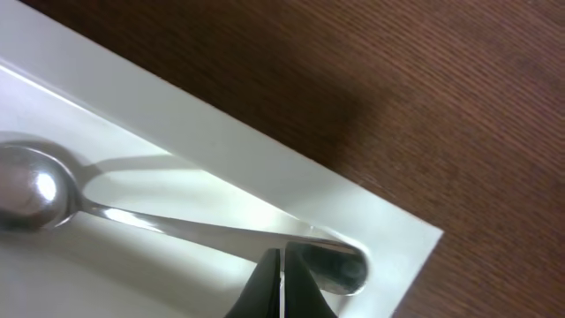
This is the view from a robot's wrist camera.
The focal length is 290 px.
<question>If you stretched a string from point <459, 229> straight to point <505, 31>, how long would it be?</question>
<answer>~10.7 centimeters</answer>
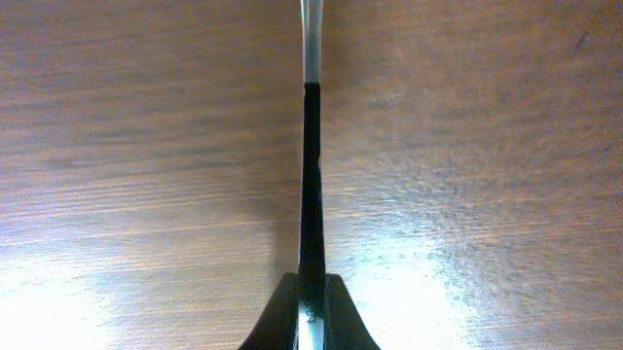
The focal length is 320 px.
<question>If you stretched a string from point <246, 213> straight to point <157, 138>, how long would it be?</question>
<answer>~4.0 centimeters</answer>
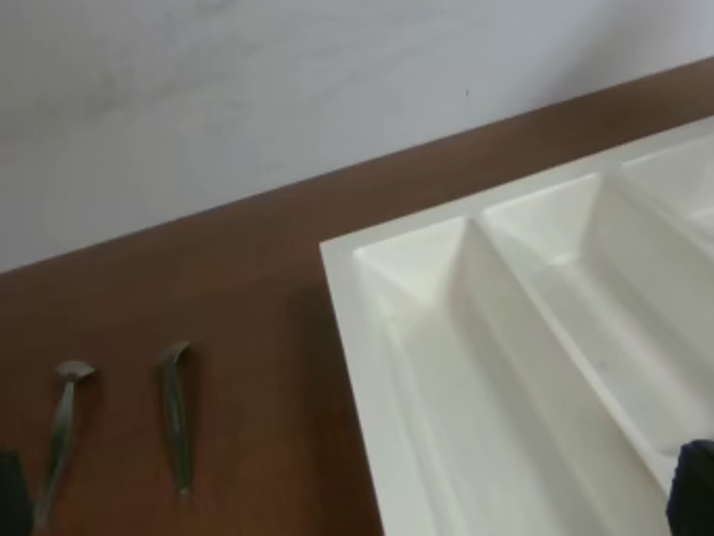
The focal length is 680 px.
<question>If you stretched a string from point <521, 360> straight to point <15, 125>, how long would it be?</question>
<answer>~46.8 centimeters</answer>
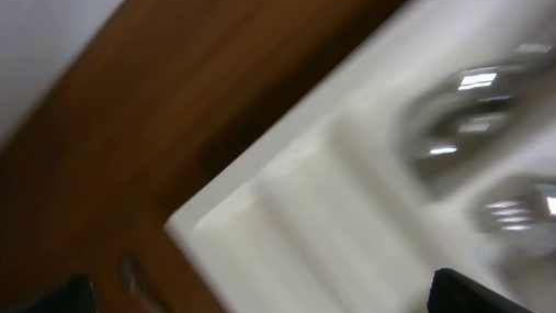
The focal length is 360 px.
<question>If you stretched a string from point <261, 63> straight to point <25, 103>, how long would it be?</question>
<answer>~28.2 centimeters</answer>
